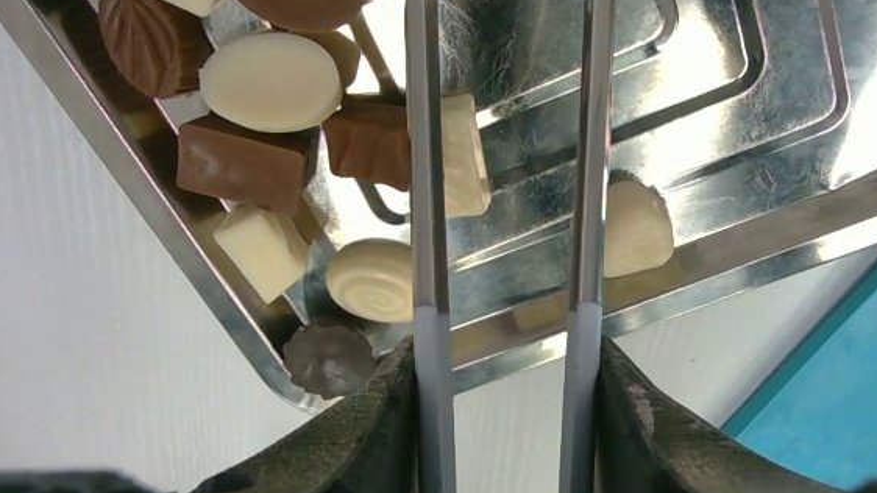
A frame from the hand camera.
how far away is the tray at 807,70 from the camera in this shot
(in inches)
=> 8.1 in
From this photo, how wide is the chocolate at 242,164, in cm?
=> 2.2 cm
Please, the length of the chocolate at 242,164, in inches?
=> 1.5 in
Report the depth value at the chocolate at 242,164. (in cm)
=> 19.6 cm
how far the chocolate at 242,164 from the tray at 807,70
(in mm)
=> 172 mm
